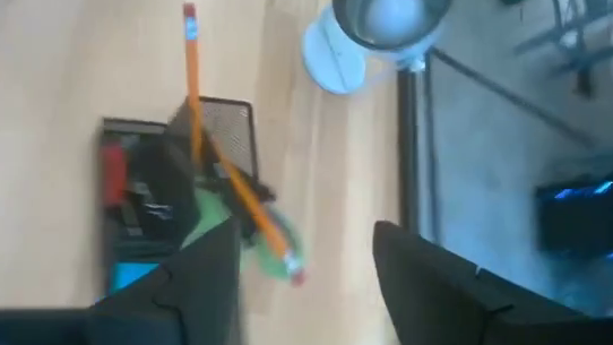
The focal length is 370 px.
gap between jaw tips and the red-tipped marker @ (114, 173)?
[A] 0.111 m
[B] 0.227 m
-> [B] 0.227 m
